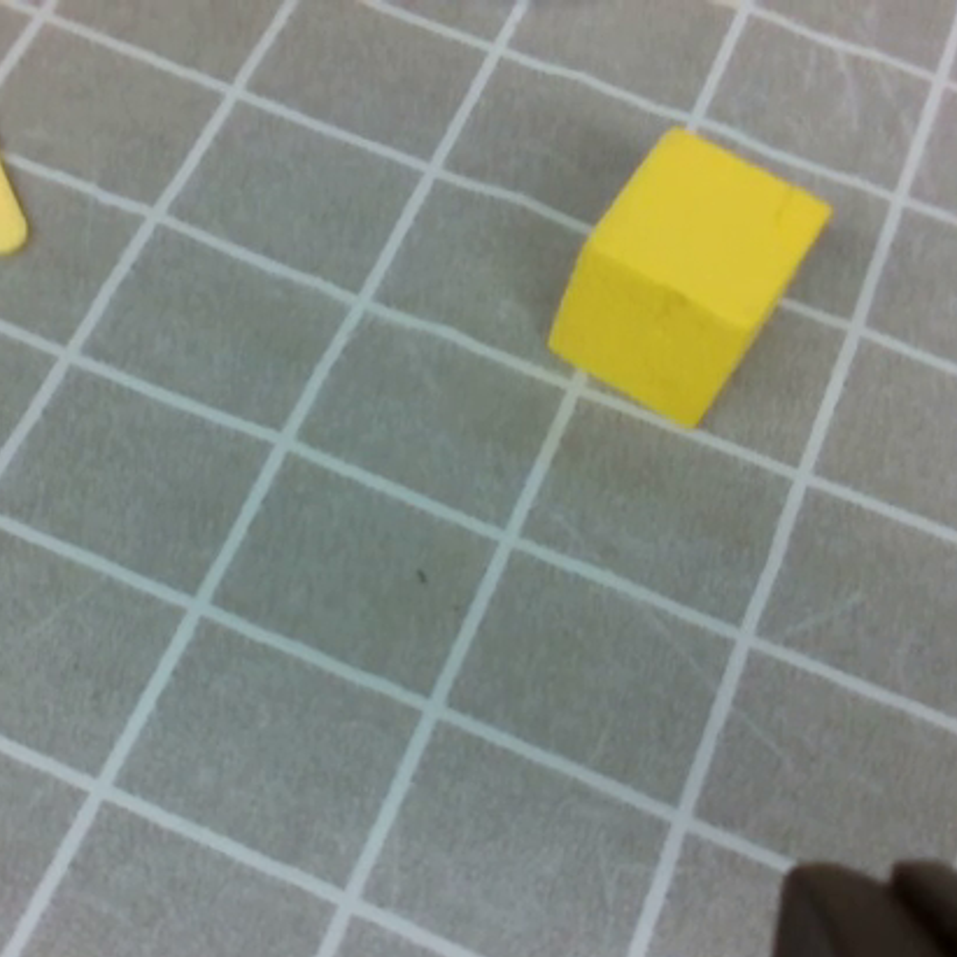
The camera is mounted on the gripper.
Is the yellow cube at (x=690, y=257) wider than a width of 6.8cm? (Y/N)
N.
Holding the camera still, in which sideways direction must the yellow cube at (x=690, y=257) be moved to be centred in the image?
Left.
